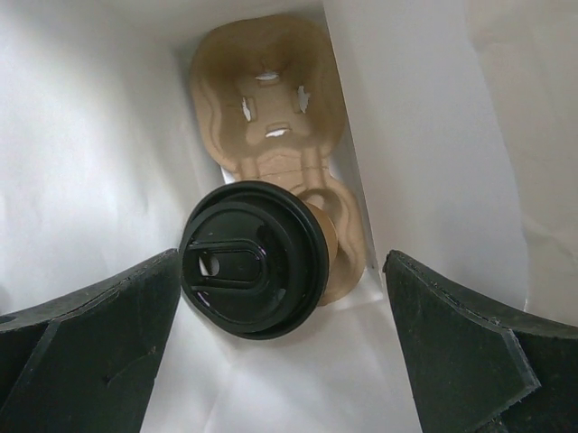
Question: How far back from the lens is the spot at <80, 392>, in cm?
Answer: around 8.1 cm

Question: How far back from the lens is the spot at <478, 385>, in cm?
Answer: around 7.4 cm

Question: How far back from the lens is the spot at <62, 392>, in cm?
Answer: around 7.5 cm

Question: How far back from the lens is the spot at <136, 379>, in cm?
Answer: around 10.8 cm

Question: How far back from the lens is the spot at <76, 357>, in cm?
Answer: around 7.9 cm

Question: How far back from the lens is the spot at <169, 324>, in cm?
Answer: around 13.5 cm

